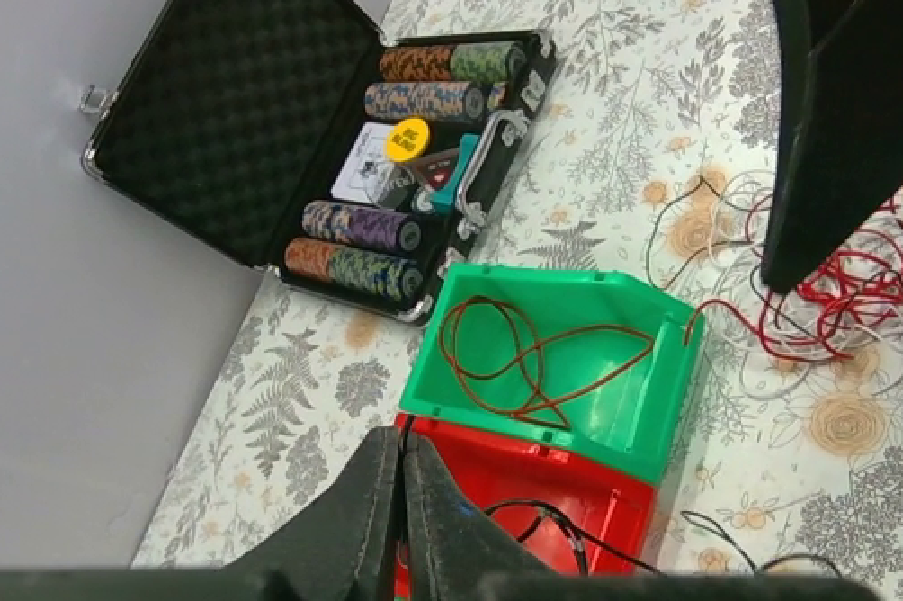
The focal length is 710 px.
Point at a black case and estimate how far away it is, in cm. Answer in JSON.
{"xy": [229, 126], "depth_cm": 69.0}
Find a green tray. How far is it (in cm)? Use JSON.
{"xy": [632, 429], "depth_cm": 44.8}
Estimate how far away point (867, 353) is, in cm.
42.8
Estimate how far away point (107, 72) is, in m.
0.638
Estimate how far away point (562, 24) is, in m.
0.682
